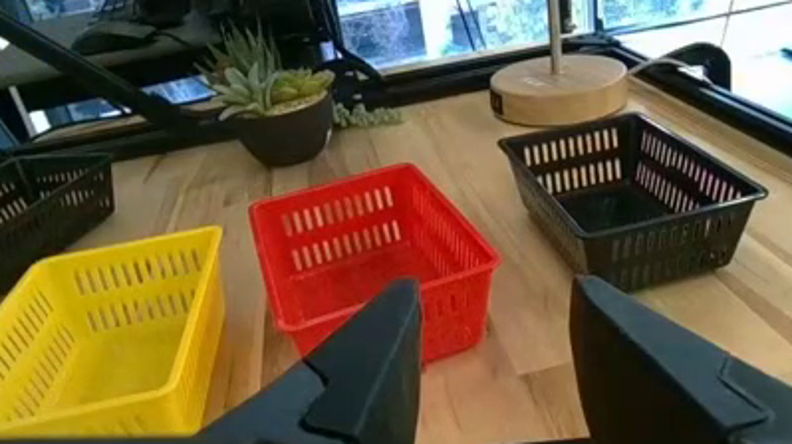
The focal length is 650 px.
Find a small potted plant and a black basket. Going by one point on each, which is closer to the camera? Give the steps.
Small potted plant: at (272, 100), depth ≈ 59.9 cm
Black basket: at (638, 203), depth ≈ 47.0 cm
Compare the depths: 47.0 < 59.9
Closer to the camera: black basket
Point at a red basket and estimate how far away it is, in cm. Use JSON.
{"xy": [370, 230], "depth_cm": 44.8}
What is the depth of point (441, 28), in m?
2.999
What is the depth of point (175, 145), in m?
0.713
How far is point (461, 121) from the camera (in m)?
0.675
